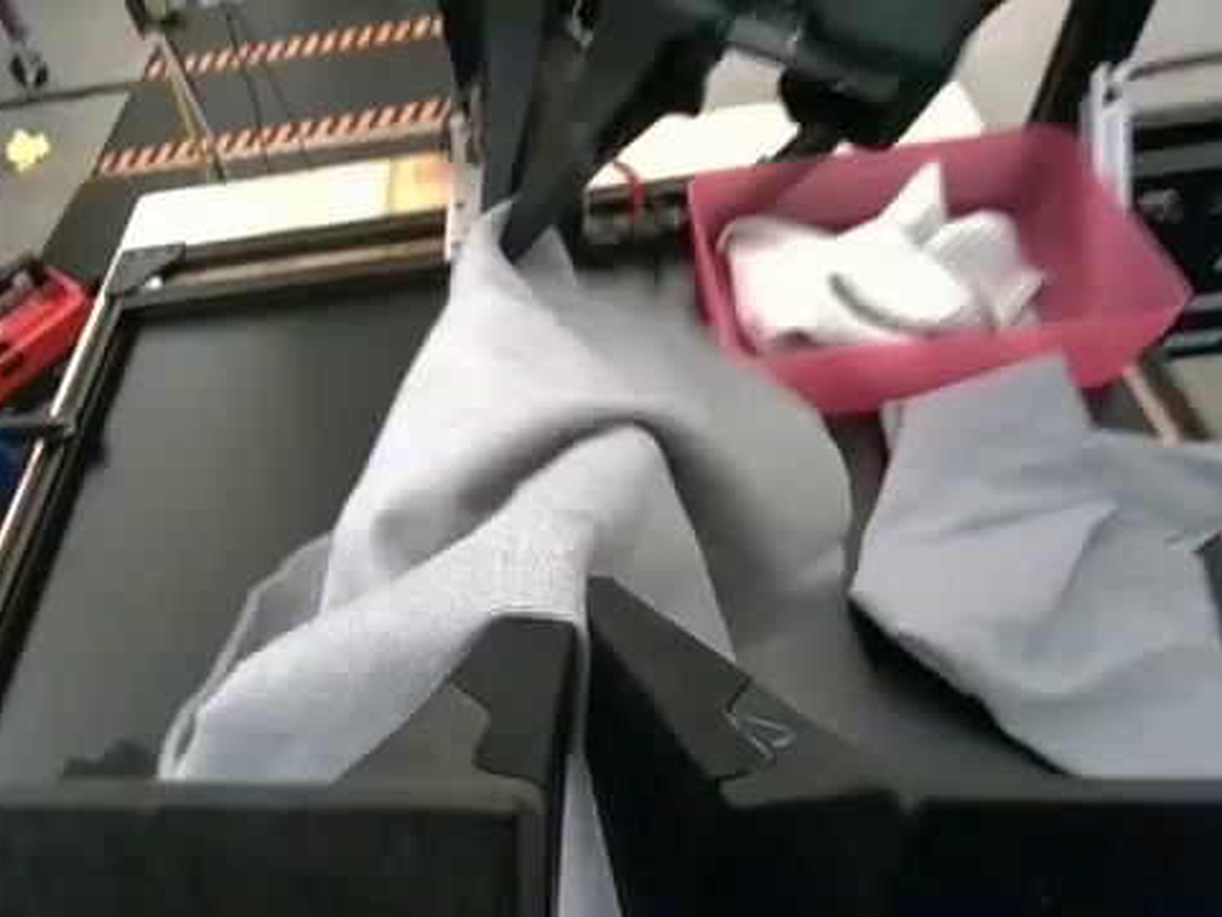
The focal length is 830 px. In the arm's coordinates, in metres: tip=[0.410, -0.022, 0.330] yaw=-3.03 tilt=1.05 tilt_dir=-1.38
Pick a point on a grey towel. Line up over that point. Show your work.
Grey towel: at (530, 592)
Spot straight below the gripper: below the image
Gap right in the image ≈ -0.004 m
Gap up in the image ≈ -0.004 m
Image right, in the arm's axes = (cos(yaw), sin(yaw)) = (cos(-3.03), sin(-3.03)) = (-0.994, -0.111)
Image up, in the arm's axes = (-sin(yaw), cos(yaw)) = (0.111, -0.994)
Move = gap right · image right + gap up · image up = -0.004 · (-0.994, -0.111) + (-0.004) · (0.111, -0.994) = (0.004, 0.004) m
Target = tip + move = (0.410, -0.022) + (0.004, 0.004) = (0.414, -0.018) m
Length of the move = √(0.004² + 0.004²) = 0.006 m
Lined up to begin with (within 0.02 m)? 0.006 < 0.02, so yes
